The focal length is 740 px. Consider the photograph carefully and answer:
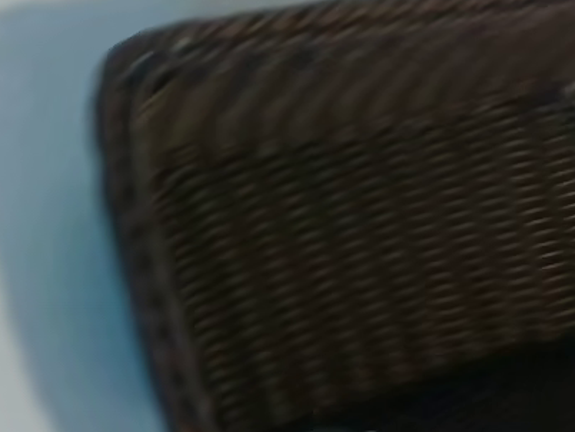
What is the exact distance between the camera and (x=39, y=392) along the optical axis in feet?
0.767

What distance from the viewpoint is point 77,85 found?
0.256 metres

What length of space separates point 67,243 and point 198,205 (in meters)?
0.049

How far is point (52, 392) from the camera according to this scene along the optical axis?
0.773 ft

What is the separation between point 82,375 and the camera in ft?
0.788

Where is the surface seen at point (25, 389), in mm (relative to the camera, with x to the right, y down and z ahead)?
(-84, 56, 232)

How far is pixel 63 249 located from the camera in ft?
0.803

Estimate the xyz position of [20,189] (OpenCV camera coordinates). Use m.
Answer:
(-0.089, -0.009, 0.242)

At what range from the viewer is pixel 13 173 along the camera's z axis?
24.2 cm

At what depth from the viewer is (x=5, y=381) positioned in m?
0.230

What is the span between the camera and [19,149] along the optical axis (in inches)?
9.61

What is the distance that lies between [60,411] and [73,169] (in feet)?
0.266

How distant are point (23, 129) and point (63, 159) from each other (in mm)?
16

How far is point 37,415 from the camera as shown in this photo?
0.762 ft

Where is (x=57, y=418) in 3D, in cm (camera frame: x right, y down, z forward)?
(-7.4, 6.6, 23.5)
